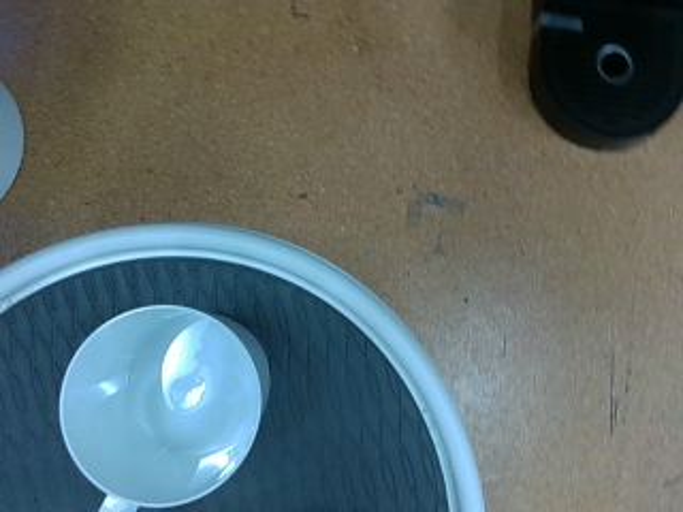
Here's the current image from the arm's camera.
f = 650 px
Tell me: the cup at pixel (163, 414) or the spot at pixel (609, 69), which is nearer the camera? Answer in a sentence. Comparing how far the cup at pixel (163, 414) and the spot at pixel (609, 69) are from the camera, the nearer is the cup.
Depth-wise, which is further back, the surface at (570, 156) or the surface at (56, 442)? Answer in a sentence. Checking the surface at (570, 156) against the surface at (56, 442), the farther from the camera turns out to be the surface at (570, 156).
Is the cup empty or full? The cup is empty.
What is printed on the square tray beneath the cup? The surface beneath the cup is round rather than square, and it has a textured pattern of wavy lines.
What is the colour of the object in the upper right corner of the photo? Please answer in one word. Black
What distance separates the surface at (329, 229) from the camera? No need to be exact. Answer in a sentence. From where the picture was taken, the surface at (329, 229) is about 0.51 metres away.
